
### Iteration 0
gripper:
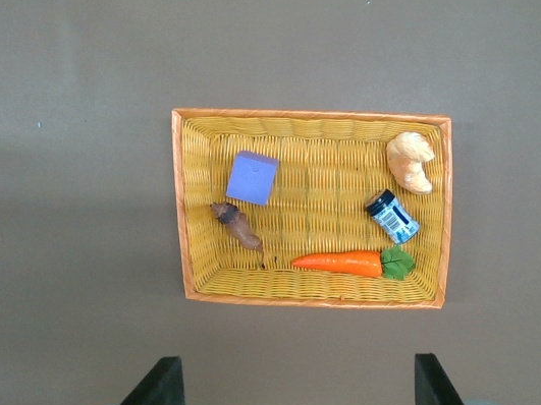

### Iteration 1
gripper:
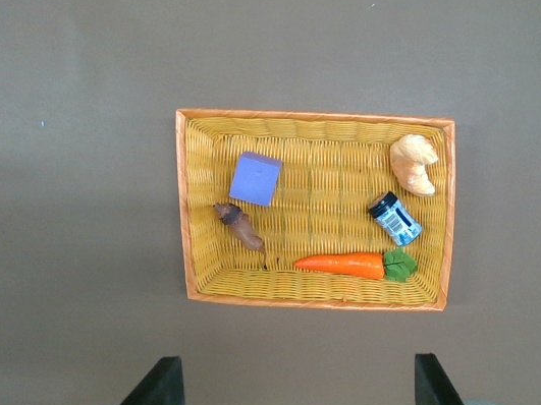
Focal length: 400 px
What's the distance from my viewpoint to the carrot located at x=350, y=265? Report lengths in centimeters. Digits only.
62.0
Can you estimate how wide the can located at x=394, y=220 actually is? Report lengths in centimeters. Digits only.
4.3
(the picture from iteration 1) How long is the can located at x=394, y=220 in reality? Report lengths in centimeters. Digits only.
8.3
